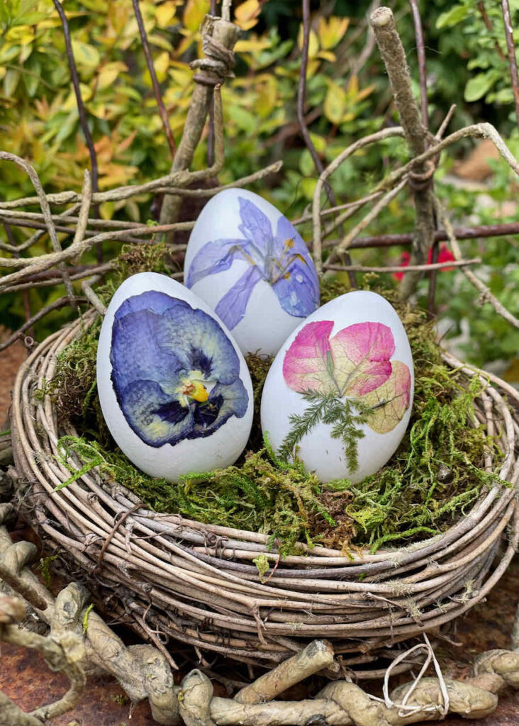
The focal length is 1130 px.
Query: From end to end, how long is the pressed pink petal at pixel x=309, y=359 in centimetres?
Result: 2.1 centimetres
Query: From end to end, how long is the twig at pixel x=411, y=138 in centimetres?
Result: 9.7 centimetres
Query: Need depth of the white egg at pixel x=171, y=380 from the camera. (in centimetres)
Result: 32.4 centimetres
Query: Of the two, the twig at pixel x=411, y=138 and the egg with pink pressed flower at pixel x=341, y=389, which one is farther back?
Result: The twig
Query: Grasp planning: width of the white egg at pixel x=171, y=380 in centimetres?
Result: 4.3 centimetres
